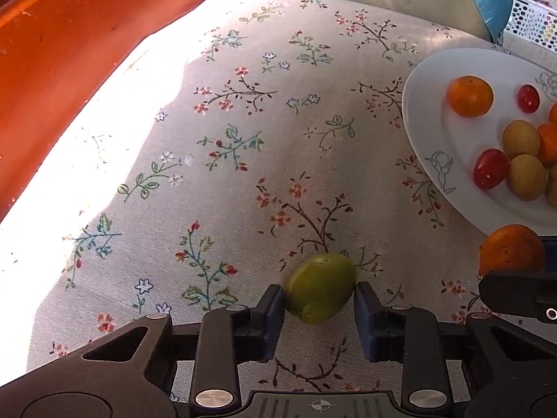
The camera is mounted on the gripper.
The green fruit at 320,286 less wide than 0.06 meters?
Options: No | Yes
=> Yes
Measure the straight-line distance from the floral cloth at 246,145 to the white plate at 447,141.
Options: 0.27 meters | 0.13 meters | 0.19 meters
=> 0.13 meters
Is it the orange at 469,95 or the green fruit at 320,286 that's farther from the camera?
Options: the green fruit | the orange
=> the orange
How far away does the white plate at 447,141 sit from the point where this was shot?
Options: 0.23 meters | 1.05 meters | 2.25 meters | 0.49 meters
=> 0.23 meters
What's the range from the camera to the floral cloth at 246,145?
Options: 0.41 meters | 0.13 meters | 0.07 meters | 0.23 meters
=> 0.23 meters
